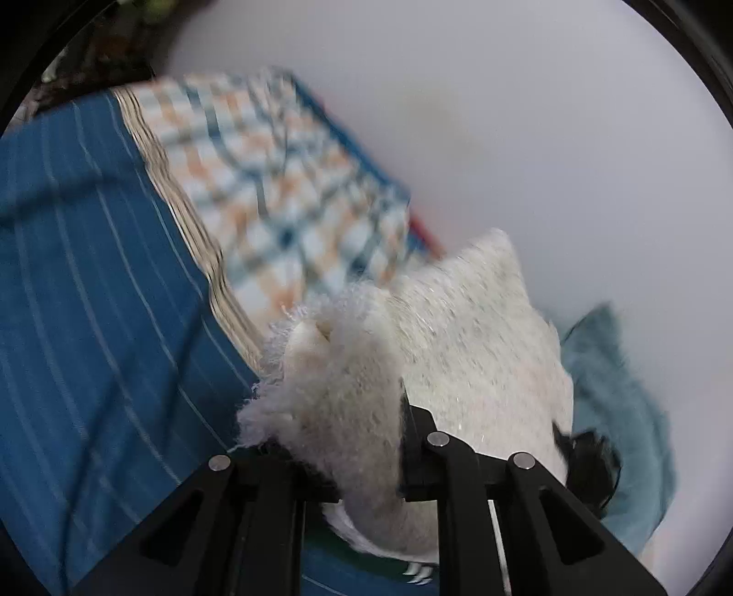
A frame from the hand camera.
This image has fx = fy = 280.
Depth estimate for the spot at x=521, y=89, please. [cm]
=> Depth: 45.3 cm.
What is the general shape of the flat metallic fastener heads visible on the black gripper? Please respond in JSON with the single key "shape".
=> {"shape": "round"}
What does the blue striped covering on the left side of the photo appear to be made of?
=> The blue striped covering appears to be made of woven fabric.
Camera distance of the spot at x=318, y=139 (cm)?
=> It's about 56.3 cm away.
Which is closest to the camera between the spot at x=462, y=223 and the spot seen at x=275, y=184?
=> The spot seen at x=275, y=184 is nearer the lens.
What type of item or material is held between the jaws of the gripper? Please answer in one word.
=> Fabric
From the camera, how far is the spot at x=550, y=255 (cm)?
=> The spot at x=550, y=255 sits about 65.1 cm away.
